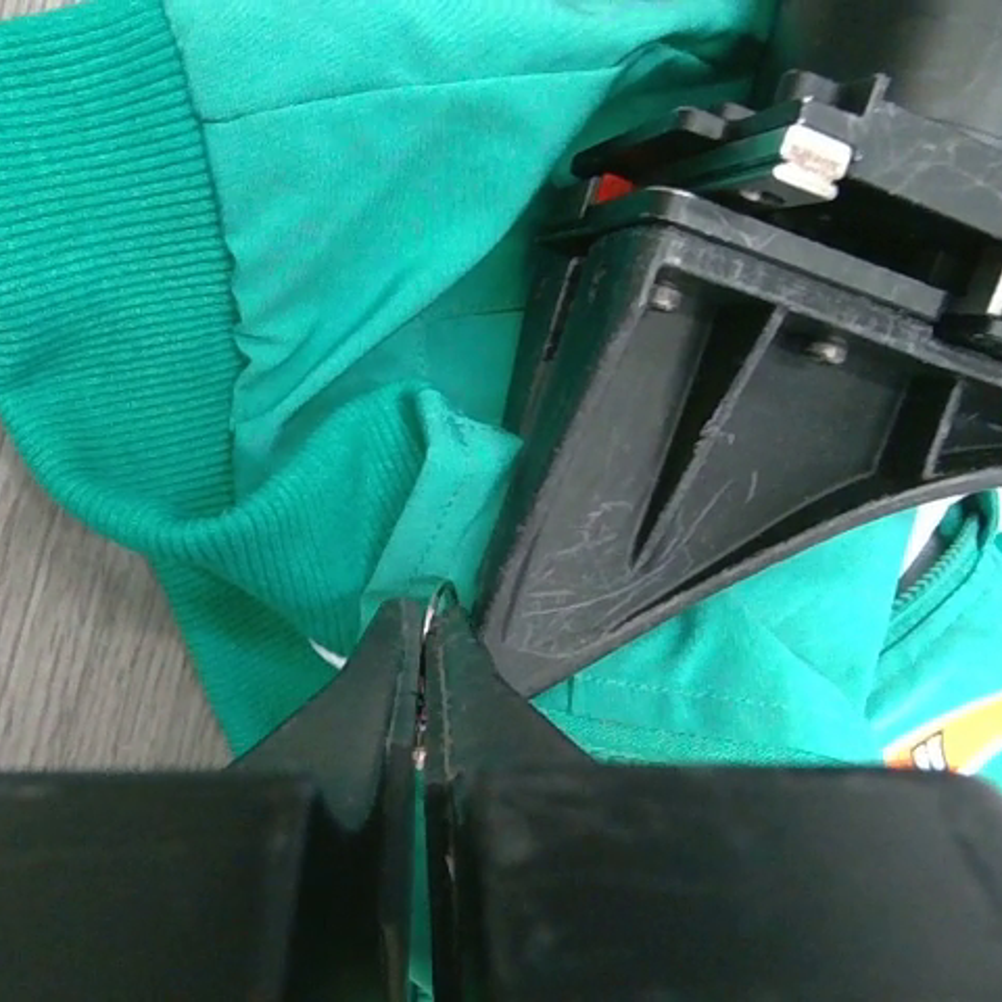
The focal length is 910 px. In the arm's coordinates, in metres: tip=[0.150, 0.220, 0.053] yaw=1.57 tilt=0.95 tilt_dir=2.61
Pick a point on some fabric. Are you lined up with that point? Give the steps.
Fabric: at (236, 176)
Where the gripper would land if lowered straight down: (306, 586)
Error right in the image ≈ -0.027 m
Error up in the image ≈ 0.068 m
Image right, in the arm's axes = (cos(yaw), sin(yaw)) = (cos(1.57), sin(1.57)) = (0.001, 1.000)
Image up, in the arm's axes = (-sin(yaw), cos(yaw)) = (-1.000, 0.001)
Move = error right · image right + error up · image up = -0.027 · (0.001, 1.000) + 0.068 · (-1.000, 0.001) = (-0.068, -0.027) m
Target = tip + move = (0.150, 0.220) + (-0.068, -0.027) = (0.082, 0.193) m
Distance to move = √((-0.068)² + (-0.027)²) = 0.073 m
Lined up (within 0.02 m)? 0.073 ≥ 0.02, so no
